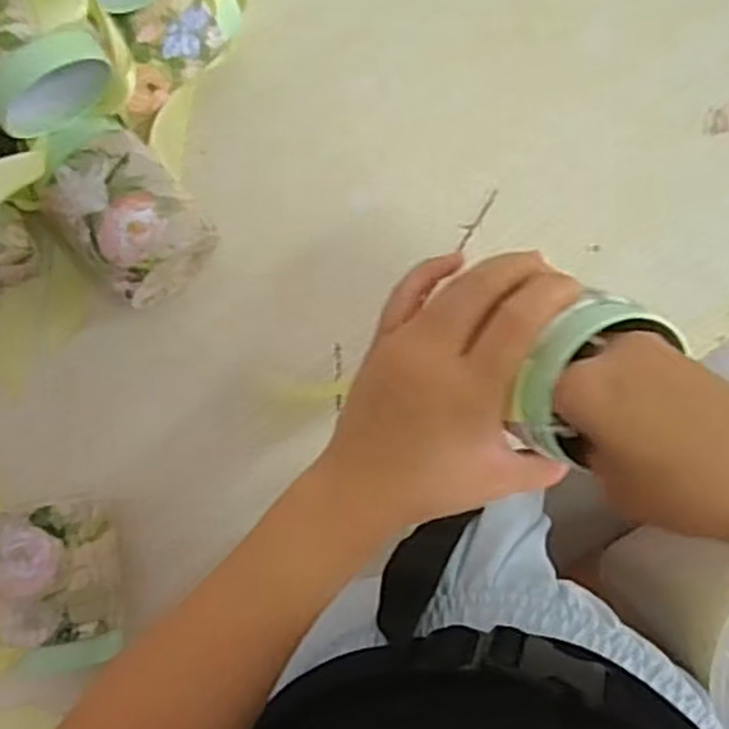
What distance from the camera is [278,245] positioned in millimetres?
526

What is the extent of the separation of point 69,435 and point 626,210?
0.393 m

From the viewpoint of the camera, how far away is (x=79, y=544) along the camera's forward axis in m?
0.452

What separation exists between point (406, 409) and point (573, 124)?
1.007 feet

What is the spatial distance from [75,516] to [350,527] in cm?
20.2

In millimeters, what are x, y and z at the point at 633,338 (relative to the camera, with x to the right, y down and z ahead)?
(98, -8, 302)

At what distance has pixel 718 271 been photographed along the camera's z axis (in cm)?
54.5

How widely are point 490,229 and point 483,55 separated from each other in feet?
0.377

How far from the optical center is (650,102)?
1.819 feet

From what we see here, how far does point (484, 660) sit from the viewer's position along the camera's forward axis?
351mm

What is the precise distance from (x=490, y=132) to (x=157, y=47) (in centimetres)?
21.7

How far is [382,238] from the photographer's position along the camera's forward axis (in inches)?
20.95

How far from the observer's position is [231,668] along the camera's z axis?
32.1cm

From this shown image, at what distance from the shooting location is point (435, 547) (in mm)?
445

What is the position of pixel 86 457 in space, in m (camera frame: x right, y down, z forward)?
(-0.182, 0.062, 0.509)

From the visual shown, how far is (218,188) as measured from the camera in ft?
1.747

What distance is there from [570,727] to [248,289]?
1.065ft

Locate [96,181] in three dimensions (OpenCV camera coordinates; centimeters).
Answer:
(-15.5, -10.2, 46.0)
